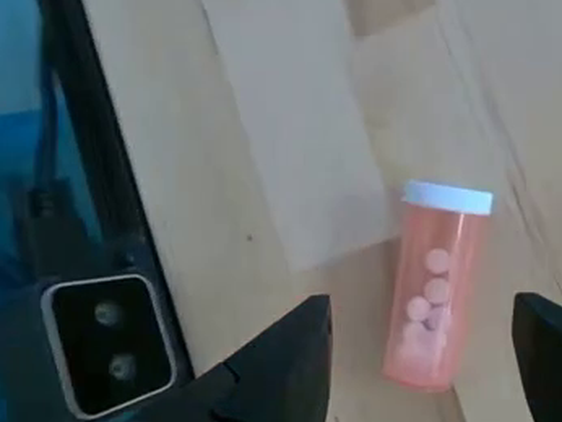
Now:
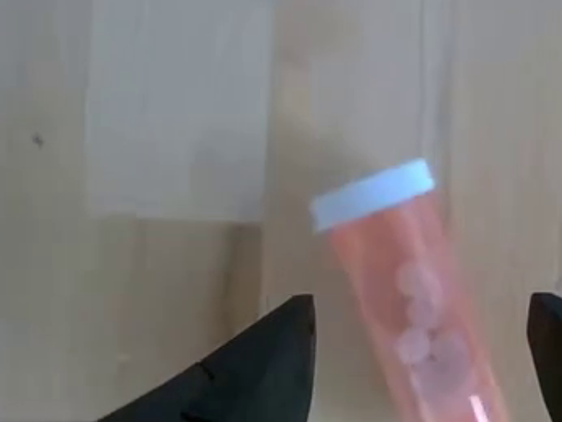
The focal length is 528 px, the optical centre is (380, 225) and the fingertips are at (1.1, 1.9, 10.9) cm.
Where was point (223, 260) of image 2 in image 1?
[384, 268]
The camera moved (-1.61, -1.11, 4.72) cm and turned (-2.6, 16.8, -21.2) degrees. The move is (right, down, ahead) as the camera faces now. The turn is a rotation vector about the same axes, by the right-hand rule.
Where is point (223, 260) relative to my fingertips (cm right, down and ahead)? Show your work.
Same point in image 1: (384, 268)
Lens distortion: small
Without the rotation = (384, 268) rotated by (2.6, -16.8, 21.2) degrees = (216, 215)
Disparity in y = 215 - 260 = -45 px
Pixels from centre = 215 - 225 = -10 px
Depth = (focal length * move down - pixels from centre * move ahead) / disparity = (528 * (-1.11) - (-10) * 4.72) / (-45) = (-586.08 - (-47.2)) / (-45) = -538.88 / (-45) = 12.0 cm
Right of the camera = (x - centre x) * depth / focal length = (223 - 380) * 12.0 / 528 = -3.6 cm
Down from the camera = (y - centre y) * depth / focal length = (260 - 225) * 12.0 / 528 = 0.8 cm
From the fingertips = (right, down, depth) - fingertips = (-3.6, 0.8, 12.0) - (1.1, 1.9, 10.9) = (-4.7, -1.1, 1.1) cm
Between the fingers? maybe
